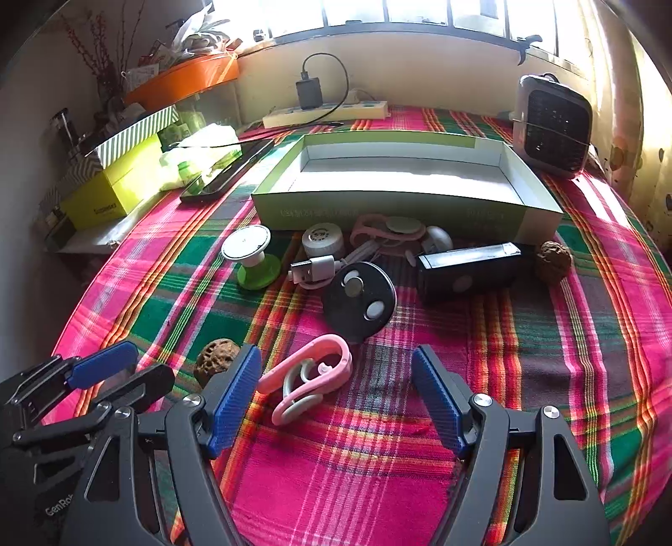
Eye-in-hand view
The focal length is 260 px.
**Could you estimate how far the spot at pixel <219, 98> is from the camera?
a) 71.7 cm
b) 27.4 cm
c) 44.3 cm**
c)

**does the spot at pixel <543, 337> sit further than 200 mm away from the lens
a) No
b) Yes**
a)

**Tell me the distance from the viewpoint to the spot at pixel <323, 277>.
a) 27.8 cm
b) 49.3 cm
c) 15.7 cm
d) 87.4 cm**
c)

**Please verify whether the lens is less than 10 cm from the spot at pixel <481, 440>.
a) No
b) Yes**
b)

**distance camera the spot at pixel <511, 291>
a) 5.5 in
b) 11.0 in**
a)

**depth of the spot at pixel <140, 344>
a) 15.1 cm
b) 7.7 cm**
a)

